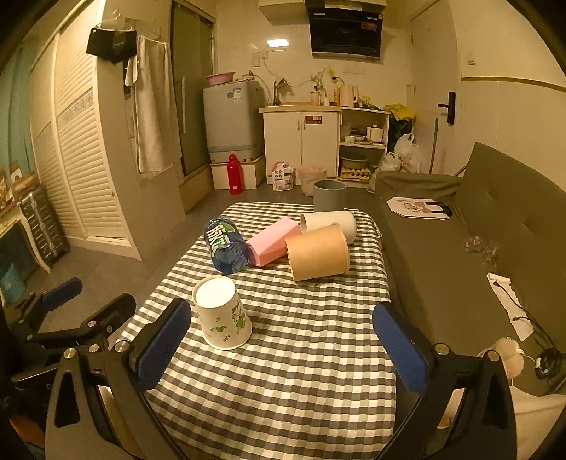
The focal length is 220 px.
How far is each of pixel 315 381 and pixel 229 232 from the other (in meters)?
0.27

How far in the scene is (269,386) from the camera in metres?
0.21

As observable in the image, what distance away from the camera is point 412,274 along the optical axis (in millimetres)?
637

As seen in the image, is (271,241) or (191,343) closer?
(191,343)

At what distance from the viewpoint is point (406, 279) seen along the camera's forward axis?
0.68 metres

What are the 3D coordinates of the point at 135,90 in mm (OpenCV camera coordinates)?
(-891, -889, 859)

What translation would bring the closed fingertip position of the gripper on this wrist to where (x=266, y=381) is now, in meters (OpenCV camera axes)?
(-0.020, 0.131, 0.085)

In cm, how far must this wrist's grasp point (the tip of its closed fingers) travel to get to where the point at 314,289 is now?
22.4

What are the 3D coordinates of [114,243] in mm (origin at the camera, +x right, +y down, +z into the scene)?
(-1175, 42, 1193)

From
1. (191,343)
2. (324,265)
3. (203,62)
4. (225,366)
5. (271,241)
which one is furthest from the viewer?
(203,62)

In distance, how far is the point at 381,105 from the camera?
1.85 m

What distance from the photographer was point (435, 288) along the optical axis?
563 millimetres

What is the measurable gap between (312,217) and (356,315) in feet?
0.64

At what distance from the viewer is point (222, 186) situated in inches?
83.81

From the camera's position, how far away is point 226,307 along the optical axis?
22.6cm

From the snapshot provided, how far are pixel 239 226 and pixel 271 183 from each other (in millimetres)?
1730

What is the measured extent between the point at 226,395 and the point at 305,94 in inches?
96.72

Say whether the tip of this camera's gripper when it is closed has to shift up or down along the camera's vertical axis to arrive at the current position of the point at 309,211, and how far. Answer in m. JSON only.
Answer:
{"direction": "up", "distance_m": 0.107}

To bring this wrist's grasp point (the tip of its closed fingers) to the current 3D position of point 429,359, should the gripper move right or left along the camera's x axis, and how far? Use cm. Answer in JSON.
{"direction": "right", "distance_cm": 5.3}

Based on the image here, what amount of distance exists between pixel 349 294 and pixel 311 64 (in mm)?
2382

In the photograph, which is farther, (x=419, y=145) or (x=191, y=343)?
(x=419, y=145)

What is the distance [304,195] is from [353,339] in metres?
1.76

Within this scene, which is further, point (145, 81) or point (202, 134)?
point (202, 134)

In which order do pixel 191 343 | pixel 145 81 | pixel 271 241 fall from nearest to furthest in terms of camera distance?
pixel 191 343 < pixel 271 241 < pixel 145 81

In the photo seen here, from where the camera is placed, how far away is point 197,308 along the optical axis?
226mm

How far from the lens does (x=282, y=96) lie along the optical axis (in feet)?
6.53

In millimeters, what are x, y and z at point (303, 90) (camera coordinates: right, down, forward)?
(217, -1556, 1927)
